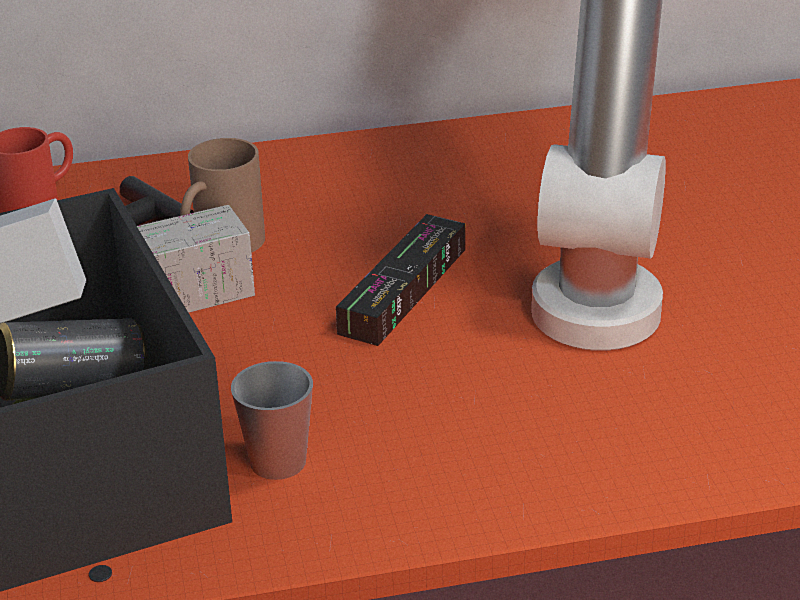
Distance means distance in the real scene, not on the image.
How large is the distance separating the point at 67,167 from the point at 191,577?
0.68 meters

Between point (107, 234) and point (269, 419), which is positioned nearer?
point (269, 419)

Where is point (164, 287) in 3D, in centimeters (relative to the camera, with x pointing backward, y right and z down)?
(-132.2, -19.7, -1.0)

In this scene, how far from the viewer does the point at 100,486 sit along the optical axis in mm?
1253

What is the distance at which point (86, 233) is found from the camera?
147.0 centimetres

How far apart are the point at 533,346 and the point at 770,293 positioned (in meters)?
0.26

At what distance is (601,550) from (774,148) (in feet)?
2.37

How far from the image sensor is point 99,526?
50.13 inches

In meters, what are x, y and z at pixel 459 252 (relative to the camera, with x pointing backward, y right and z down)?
(-1.670, 0.063, -0.050)

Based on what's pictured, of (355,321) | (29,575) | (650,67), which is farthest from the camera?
(355,321)

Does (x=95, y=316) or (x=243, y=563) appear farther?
(x=95, y=316)

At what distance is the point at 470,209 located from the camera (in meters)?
1.76

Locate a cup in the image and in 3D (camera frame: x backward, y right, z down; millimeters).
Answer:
[277,427], at (-1333, -103, 107)

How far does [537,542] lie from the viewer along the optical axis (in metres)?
1.30

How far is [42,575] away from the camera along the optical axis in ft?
4.18

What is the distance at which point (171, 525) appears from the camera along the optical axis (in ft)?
4.28

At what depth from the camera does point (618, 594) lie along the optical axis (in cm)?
241.1

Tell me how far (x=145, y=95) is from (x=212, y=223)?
1.422 feet
